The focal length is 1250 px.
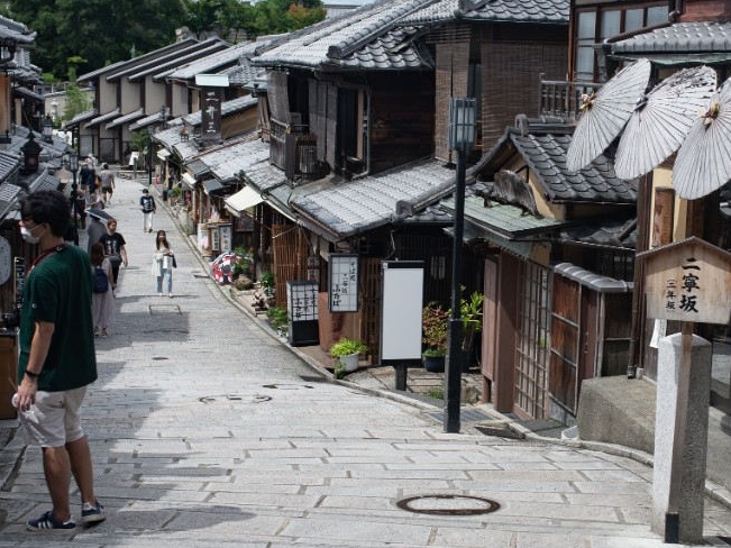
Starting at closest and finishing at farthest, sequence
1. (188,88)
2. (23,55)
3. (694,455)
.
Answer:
(694,455) → (23,55) → (188,88)

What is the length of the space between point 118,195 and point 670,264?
64.3 meters

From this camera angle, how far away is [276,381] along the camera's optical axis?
75.4 feet

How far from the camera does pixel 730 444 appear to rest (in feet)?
39.3

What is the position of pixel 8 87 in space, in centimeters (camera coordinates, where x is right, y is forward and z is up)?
(-922, 3327, 486)

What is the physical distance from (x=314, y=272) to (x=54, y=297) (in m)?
22.1

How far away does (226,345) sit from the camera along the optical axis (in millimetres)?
28545

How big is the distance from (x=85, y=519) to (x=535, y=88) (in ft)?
58.8

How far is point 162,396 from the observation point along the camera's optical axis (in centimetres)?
1928

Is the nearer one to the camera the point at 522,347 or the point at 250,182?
the point at 522,347

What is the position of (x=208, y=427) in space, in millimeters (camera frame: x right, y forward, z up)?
(-1877, 15340, -1841)

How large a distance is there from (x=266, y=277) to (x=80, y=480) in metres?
27.2

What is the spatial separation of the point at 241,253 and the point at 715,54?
30500 millimetres

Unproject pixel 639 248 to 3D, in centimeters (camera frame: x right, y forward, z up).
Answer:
(333, 1494, 30)

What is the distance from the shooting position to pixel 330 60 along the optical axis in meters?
26.5

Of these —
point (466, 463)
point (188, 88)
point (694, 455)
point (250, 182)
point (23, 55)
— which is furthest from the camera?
point (188, 88)

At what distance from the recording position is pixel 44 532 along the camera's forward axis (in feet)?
27.6

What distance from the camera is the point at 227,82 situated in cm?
5124

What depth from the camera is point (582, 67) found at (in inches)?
821

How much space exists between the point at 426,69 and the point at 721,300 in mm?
19343

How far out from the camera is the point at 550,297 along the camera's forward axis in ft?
56.5

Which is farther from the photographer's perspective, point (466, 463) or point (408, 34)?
point (408, 34)

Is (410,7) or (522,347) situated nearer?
(522,347)
